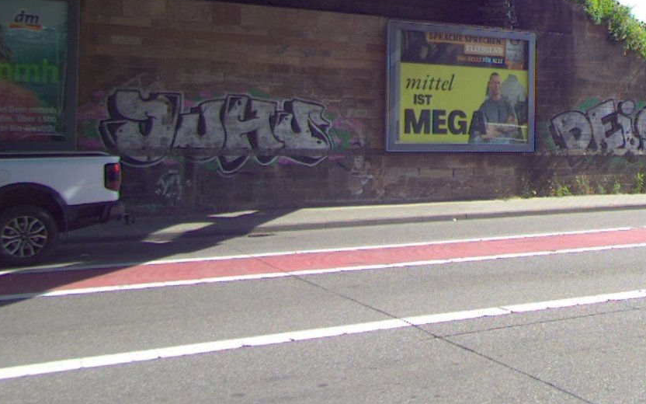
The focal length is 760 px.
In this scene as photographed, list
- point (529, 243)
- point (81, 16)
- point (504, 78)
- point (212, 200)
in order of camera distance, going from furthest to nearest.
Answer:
1. point (504, 78)
2. point (212, 200)
3. point (81, 16)
4. point (529, 243)

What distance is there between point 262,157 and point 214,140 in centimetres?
99

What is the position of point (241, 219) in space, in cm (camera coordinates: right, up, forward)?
(-139, -27, 1432)

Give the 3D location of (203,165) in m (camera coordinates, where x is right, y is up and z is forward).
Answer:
(-2.30, 0.71, 15.96)

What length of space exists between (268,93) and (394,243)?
6.46 meters

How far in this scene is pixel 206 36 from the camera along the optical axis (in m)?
15.8

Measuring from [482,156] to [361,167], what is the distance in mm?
3081

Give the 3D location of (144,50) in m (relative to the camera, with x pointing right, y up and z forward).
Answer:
(-3.37, 2.84, 15.52)

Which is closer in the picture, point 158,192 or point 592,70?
point 158,192

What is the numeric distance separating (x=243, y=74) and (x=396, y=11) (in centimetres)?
481

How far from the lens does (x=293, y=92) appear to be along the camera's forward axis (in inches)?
652

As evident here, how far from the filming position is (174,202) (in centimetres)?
1589

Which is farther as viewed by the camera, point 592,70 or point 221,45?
point 592,70

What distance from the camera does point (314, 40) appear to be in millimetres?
16547

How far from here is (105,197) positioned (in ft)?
36.1

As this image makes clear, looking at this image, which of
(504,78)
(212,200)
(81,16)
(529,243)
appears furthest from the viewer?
(504,78)

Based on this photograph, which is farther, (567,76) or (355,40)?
(567,76)

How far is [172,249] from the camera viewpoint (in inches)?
436

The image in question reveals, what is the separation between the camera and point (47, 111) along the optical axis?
14856 millimetres

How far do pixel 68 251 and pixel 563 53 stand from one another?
1270cm

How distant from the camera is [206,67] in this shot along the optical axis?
15.9 meters

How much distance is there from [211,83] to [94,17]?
2415 mm

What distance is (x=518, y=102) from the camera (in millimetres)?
18034
